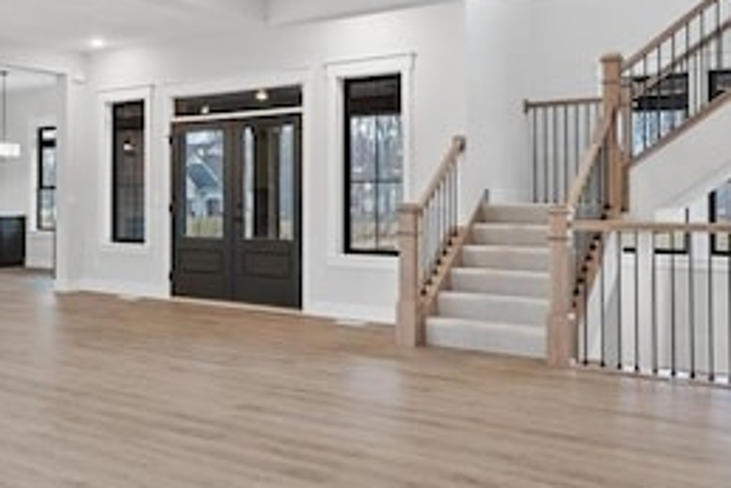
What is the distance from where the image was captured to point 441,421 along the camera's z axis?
15.2ft

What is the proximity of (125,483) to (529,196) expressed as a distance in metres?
6.63

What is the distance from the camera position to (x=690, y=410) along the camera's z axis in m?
5.10

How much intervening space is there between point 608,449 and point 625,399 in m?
1.15

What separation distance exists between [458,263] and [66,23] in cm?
458

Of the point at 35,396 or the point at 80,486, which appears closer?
the point at 80,486

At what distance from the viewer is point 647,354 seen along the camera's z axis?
9.24 meters

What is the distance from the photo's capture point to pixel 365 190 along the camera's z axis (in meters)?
8.81

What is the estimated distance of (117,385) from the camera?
17.0 ft

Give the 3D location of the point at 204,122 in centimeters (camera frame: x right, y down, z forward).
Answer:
(-174, -131, 967)

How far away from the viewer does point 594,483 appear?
3.73 metres

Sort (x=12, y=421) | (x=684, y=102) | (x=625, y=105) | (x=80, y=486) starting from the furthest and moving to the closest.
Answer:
(x=684, y=102) → (x=625, y=105) → (x=12, y=421) → (x=80, y=486)

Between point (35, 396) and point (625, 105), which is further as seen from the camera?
point (625, 105)

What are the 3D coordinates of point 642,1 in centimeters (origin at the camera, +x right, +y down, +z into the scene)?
(265, -242, 964)

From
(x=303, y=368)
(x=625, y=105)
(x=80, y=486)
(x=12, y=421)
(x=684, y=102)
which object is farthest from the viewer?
(x=684, y=102)

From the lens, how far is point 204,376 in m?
5.56

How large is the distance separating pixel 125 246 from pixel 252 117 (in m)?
2.32

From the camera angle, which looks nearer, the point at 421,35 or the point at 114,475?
the point at 114,475

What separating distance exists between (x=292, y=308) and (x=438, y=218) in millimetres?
1875

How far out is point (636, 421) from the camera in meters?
4.81

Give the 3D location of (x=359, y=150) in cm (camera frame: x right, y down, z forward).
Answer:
(-9, -89, 883)

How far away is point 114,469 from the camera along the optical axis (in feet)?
11.7

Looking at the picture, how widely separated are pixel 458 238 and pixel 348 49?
2196 millimetres
